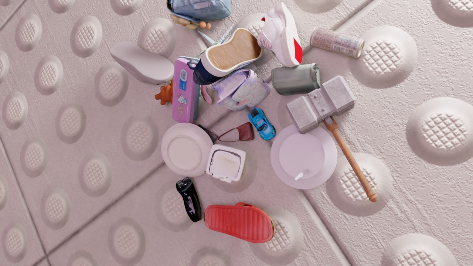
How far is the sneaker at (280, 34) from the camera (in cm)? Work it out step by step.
Edges: (279, 3), (295, 66)
Actual span parallel to the image plane ~ 17.9 cm
Apparent span = sqrt((295 - 279)**2 + (66 - 3)**2) = 65 px
Focal length ~ 340 px
Distance from the camera = focal length * actual span / apparent span = 340 * 17.9 / 65 = 93.6 cm
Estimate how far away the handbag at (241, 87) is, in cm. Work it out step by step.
Edges: (218, 104), (262, 79)
Actual span parallel to the image plane ~ 14.3 cm
Apparent span = sqrt((262 - 218)**2 + (104 - 79)**2) = 51 px
Distance from the camera = focal length * actual span / apparent span = 340 * 14.3 / 51 = 95.3 cm
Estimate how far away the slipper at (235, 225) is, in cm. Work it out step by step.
Edges: (205, 210), (274, 232)
Actual span parallel to the image plane ~ 21.3 cm
Apparent span = sqrt((274 - 205)**2 + (232 - 210)**2) = 72 px
Distance from the camera = focal length * actual span / apparent span = 340 * 21.3 / 72 = 100.6 cm
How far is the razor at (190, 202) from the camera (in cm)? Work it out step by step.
Edges: (182, 179), (200, 220)
Actual span parallel to the image plane ~ 13.9 cm
Apparent span = sqrt((200 - 182)**2 + (220 - 179)**2) = 45 px
Distance from the camera = focal length * actual span / apparent span = 340 * 13.9 / 45 = 105.0 cm
